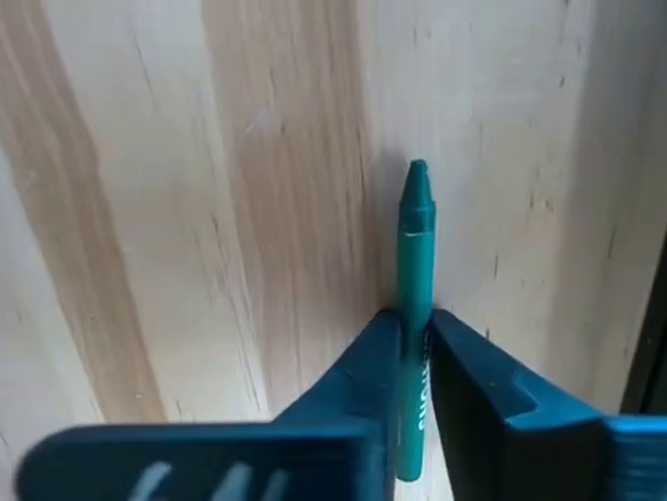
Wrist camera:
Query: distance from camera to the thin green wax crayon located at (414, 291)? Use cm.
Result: 9.7
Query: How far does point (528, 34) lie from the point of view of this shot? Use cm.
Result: 8.2
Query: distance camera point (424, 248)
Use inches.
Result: 3.7
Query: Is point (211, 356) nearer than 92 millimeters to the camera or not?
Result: no
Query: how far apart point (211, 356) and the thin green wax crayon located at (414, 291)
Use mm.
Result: 54
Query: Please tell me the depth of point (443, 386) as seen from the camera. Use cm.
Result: 8.6
